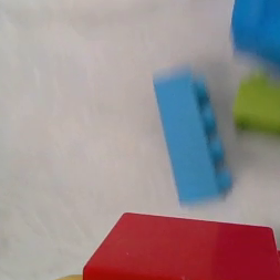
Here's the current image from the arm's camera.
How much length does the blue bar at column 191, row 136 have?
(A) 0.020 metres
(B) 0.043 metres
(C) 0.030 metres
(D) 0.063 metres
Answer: (D)
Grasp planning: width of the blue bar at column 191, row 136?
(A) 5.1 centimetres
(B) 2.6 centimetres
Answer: (B)
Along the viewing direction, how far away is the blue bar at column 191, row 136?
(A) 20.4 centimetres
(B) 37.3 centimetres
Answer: (A)
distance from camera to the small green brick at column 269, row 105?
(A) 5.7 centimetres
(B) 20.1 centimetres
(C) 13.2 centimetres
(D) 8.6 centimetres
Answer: (B)
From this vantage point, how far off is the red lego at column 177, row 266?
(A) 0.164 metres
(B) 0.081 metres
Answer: (B)
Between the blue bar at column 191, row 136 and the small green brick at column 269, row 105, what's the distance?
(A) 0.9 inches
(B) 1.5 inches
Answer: (B)
